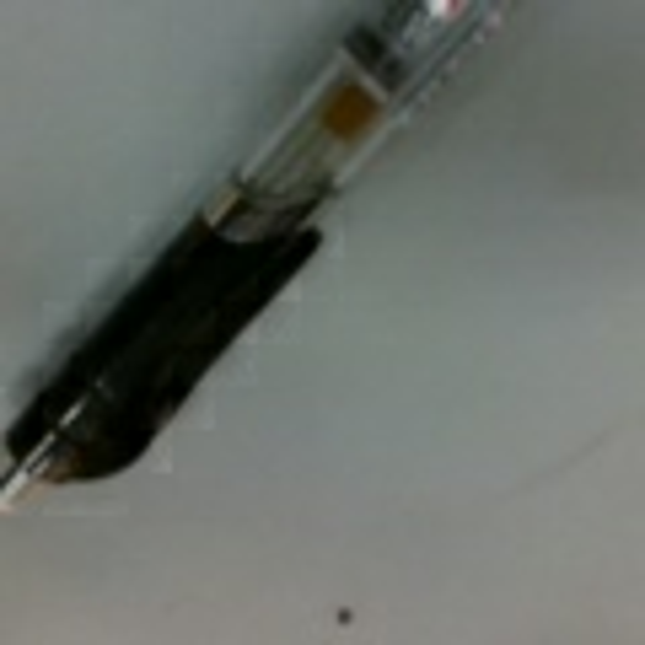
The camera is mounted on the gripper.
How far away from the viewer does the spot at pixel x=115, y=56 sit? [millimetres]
101 mm.
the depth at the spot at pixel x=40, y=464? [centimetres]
11.1 cm.
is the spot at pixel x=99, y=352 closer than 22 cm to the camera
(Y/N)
Y.
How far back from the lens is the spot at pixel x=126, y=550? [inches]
5.1 in.
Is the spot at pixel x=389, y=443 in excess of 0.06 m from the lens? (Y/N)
Y.
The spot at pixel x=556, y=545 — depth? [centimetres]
13.3 cm.
